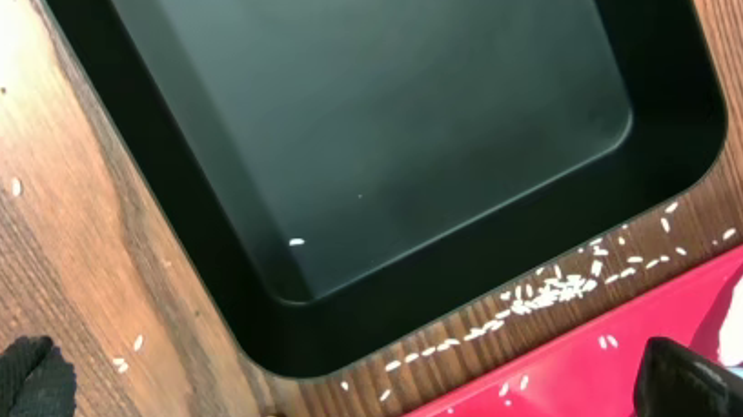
Question: State the lateral offset of the black tray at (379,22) with respect to the gripper tips. In mm, please.
Answer: 10 to the right

Question: Looking at this photo, what's the depth of the black tray in mm? Digits only.
Answer: 222

